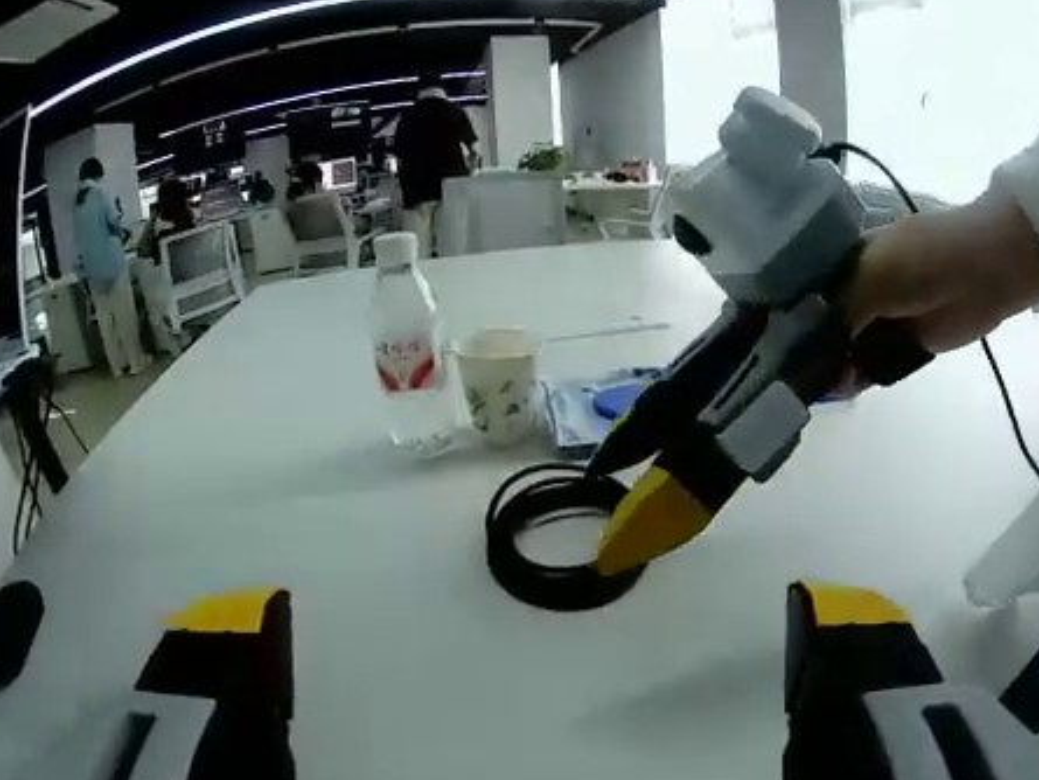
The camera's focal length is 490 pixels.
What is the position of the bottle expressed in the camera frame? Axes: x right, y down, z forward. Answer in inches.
(-3.9, -1.5, 13.5)
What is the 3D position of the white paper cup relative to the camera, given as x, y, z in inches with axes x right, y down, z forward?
(-1.2, 1.6, 15.4)
